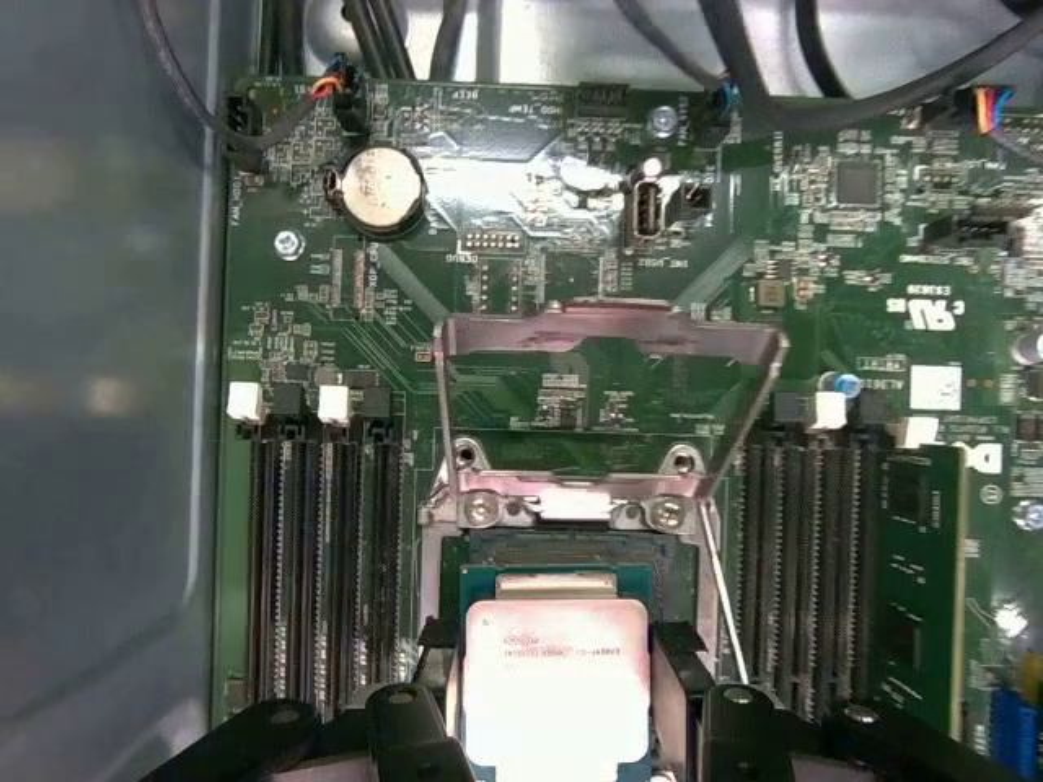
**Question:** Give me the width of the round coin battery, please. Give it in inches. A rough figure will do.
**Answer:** About 1 inch.

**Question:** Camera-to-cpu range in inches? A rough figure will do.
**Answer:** About 6 inches.

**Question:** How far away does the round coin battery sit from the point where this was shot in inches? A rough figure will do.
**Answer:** About 6 inches.

